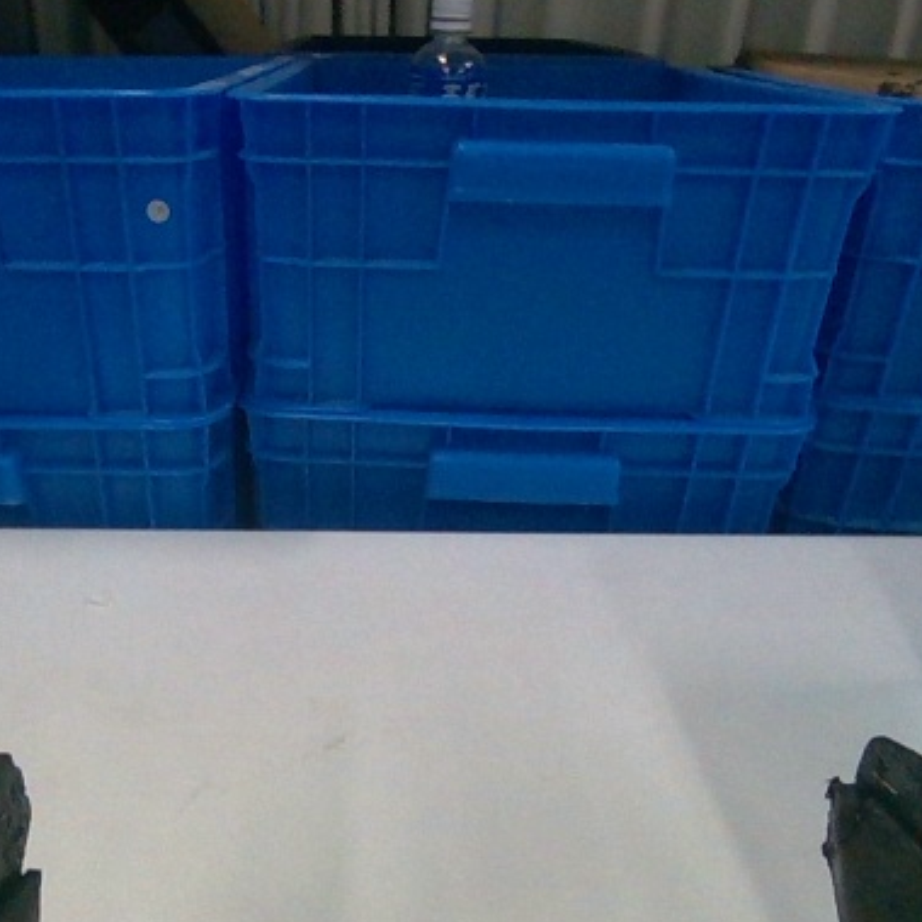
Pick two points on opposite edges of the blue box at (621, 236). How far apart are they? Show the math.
Physical size ≈ 29.6 cm
Edges: (253, 236), (843, 236)
Apparent size = 843 − 253 = 590 px
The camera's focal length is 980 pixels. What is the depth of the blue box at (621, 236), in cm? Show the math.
Depth = focal length × physical size ÷ apparent size = 980 × 29.6 ÷ 590 = 49.2 cm
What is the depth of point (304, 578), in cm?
49.1
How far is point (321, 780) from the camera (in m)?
0.37
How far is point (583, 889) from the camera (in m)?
0.32
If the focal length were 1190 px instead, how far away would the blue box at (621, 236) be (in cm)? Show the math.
Depth = focal length × physical size ÷ apparent size = 1190 × 29.6 ÷ 590 = 59.7 cm
